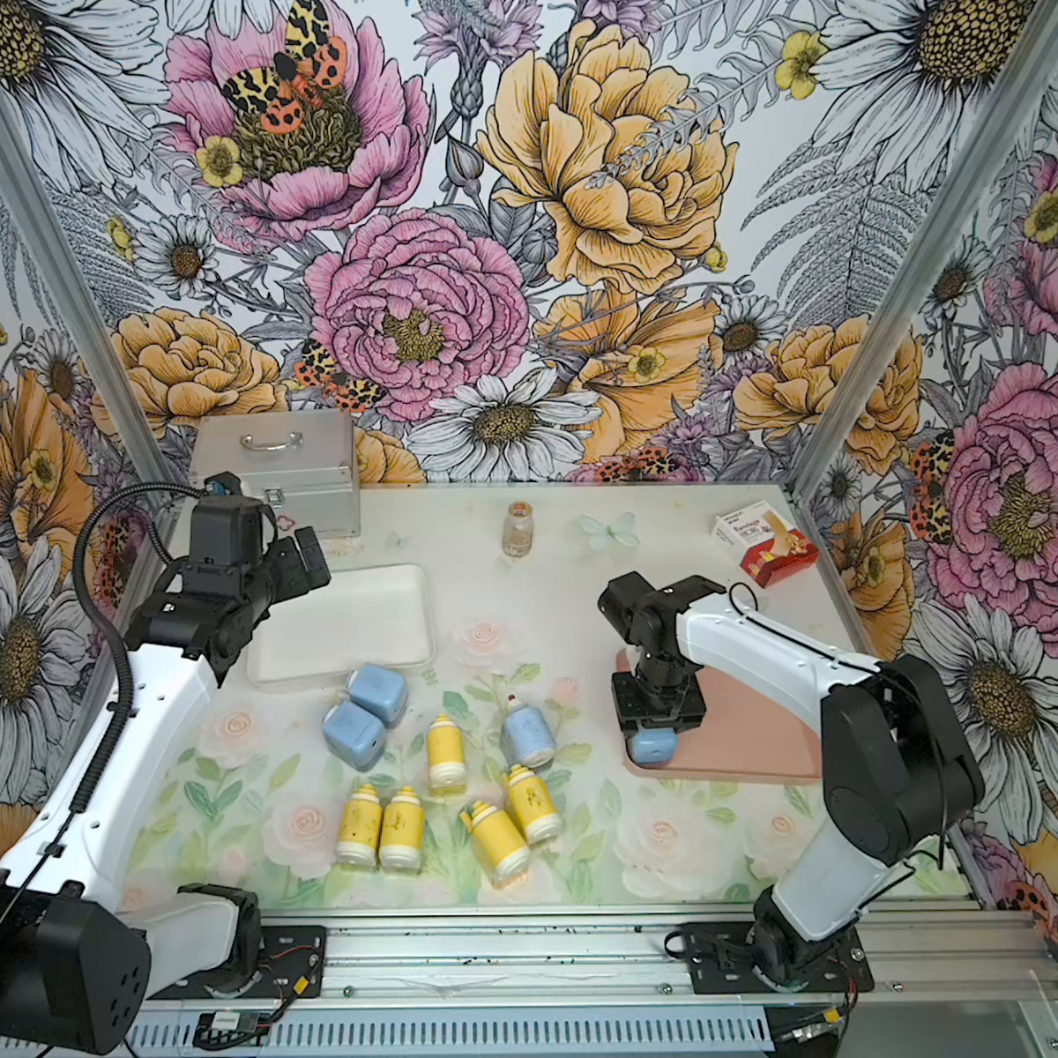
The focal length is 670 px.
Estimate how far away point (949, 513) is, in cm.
91.0
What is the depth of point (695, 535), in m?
1.164
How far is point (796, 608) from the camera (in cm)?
108.0
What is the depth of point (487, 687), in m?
0.980
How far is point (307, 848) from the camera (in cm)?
83.5
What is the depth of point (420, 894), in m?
0.806
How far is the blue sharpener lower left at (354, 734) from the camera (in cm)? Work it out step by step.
Physical span: about 9.7 cm
Opposite edges: (327, 708), (380, 761)
Apparent span = sqrt((380 - 327)^2 + (761 - 708)^2) = 75 px
Depth = focal length * physical span / apparent span = 670 * 9.7 / 75 = 86.7 cm
